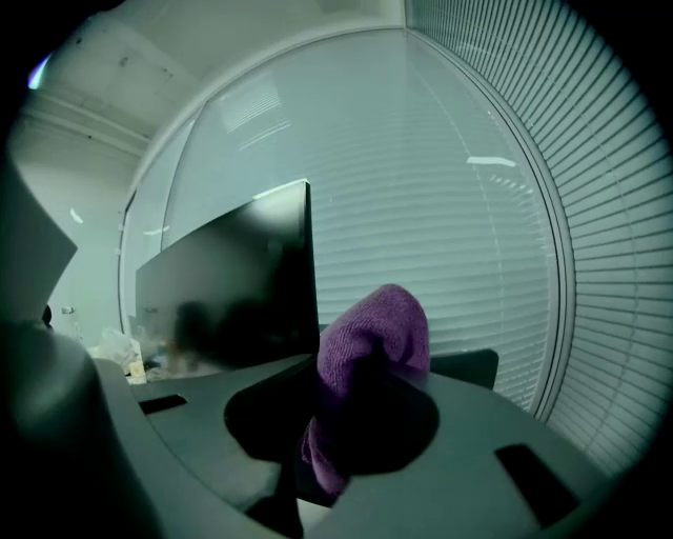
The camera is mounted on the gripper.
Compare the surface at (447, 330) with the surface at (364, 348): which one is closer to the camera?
The surface at (364, 348), it seems.
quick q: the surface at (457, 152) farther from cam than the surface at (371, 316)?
yep
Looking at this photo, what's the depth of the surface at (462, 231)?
23.9 cm, roughly.
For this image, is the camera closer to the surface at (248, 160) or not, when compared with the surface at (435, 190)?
nope
